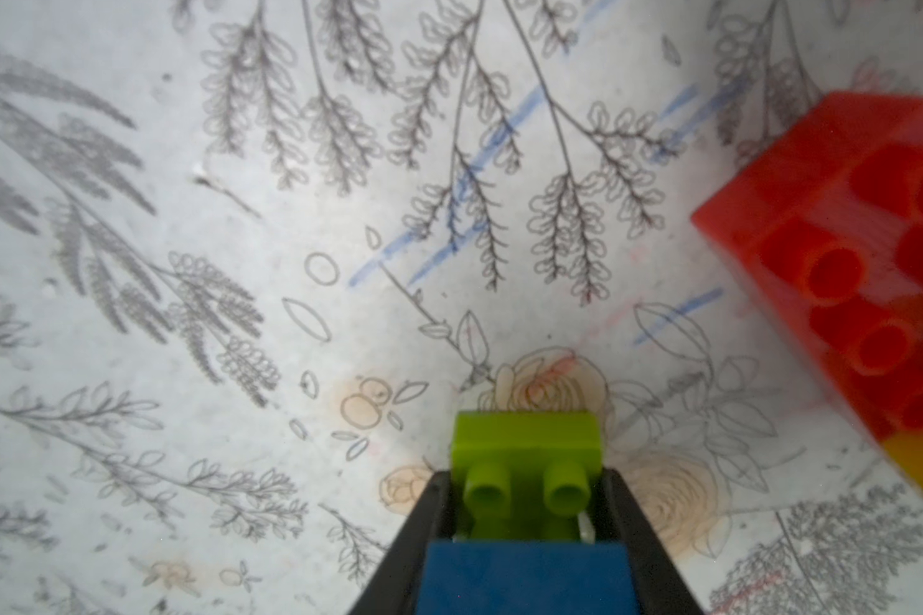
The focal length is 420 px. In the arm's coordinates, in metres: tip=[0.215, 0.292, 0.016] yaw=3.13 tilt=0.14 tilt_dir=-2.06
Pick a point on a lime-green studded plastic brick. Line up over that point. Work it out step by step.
Lime-green studded plastic brick: pixel (524, 457)
Going straight down, the gripper lands at: (527, 492)
Offset right in the picture ≈ -0.001 m
Offset up in the picture ≈ 0.014 m
Picture right, in the arm's axes = (cos(yaw), sin(yaw)) = (cos(3.13), sin(3.13)) = (-1.000, 0.012)
Picture up, in the arm's axes = (-sin(yaw), cos(yaw)) = (-0.012, -1.000)
Move = offset right × picture right + offset up × picture up = -0.001 × (-1.000, 0.012) + 0.014 × (-0.012, -1.000) = (0.001, -0.014) m
Goal = tip + move = (0.215, 0.292) + (0.001, -0.014) = (0.216, 0.278) m
Length of the move = √(0.001² + (-0.014)²) = 0.014 m
Lined up to begin with (within 0.02 m)? 0.014 < 0.02, so yes
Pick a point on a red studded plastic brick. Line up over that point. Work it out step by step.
Red studded plastic brick: pixel (856, 221)
Going straight down, the gripper lands at: (527, 492)
Offset right in the picture ≈ 0.046 m
Offset up in the picture ≈ 0.064 m
Picture right, in the arm's axes = (cos(yaw), sin(yaw)) = (cos(3.13), sin(3.13)) = (-1.000, 0.012)
Picture up, in the arm's axes = (-sin(yaw), cos(yaw)) = (-0.012, -1.000)
Move = offset right × picture right + offset up × picture up = 0.046 × (-1.000, 0.012) + 0.064 × (-0.012, -1.000) = (-0.047, -0.063) m
Goal = tip + move = (0.215, 0.292) + (-0.047, -0.063) = (0.168, 0.229) m
Length of the move = √((-0.047)² + (-0.063)²) = 0.079 m
Lined up to begin with (within 0.02 m)? 0.079 ≥ 0.02, so no
